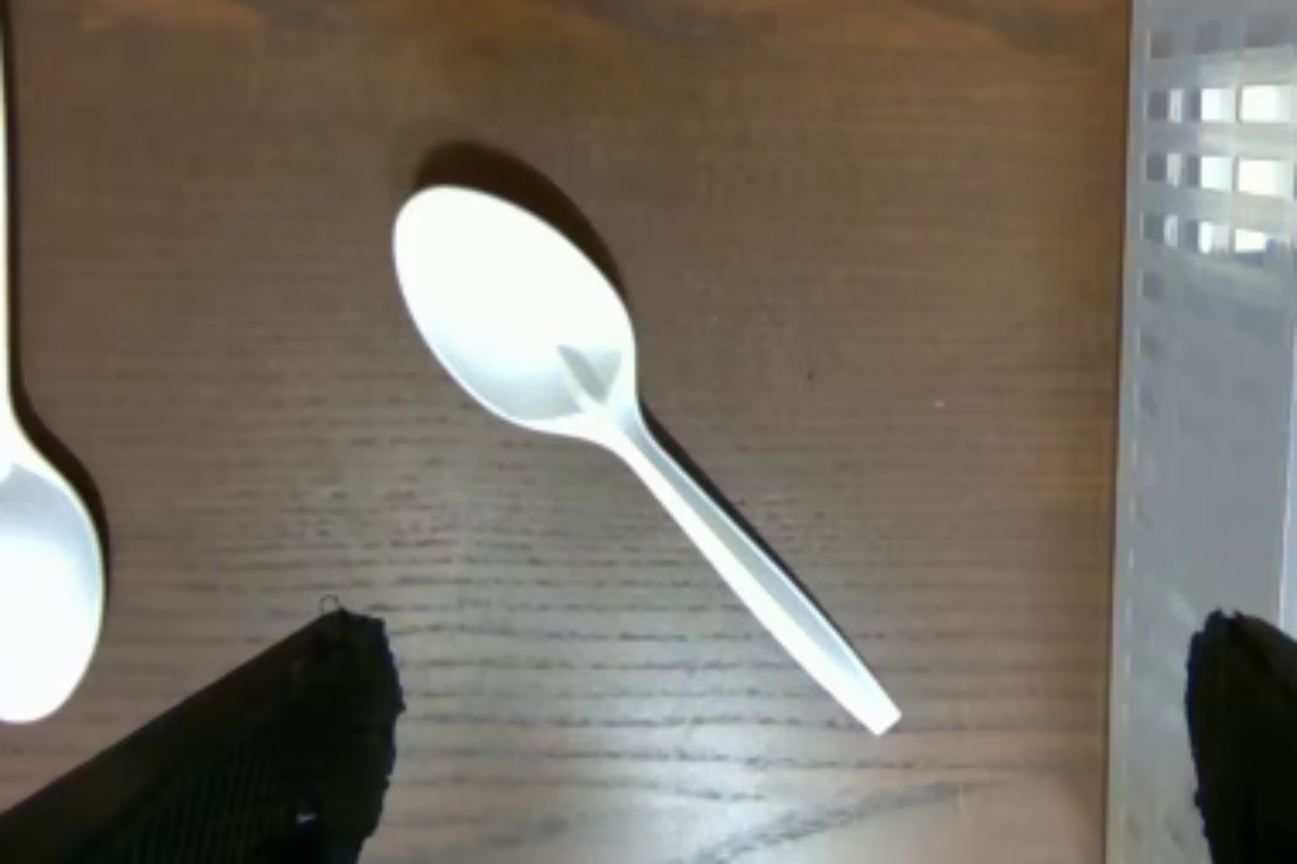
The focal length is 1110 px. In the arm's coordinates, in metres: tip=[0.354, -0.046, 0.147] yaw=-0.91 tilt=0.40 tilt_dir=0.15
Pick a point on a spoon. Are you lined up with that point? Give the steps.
Spoon: pixel (575, 404)
Where the gripper would land: (635, 359)
Error right in the picture ~ -0.012 m
Error up in the picture ~ -0.009 m
Picture right, in the arm's axes = (cos(yaw), sin(yaw)) = (cos(-0.91), sin(-0.91)) = (0.614, -0.790)
Picture up, in the arm's axes = (-sin(yaw), cos(yaw)) = (0.790, 0.614)
Move = error right * picture right + error up * picture up = -0.012 * (0.614, -0.790) + (-0.009) * (0.790, 0.614) = (-0.014, 0.004) m
New position = tip + move = (0.354, -0.046) + (-0.014, 0.004) = (0.340, -0.042) m
Length of the move = sqrt((-0.014)**2 + 0.004**2) = 0.015 m
Lined up (within 0.02 m)? 0.015 < 0.02, so yes
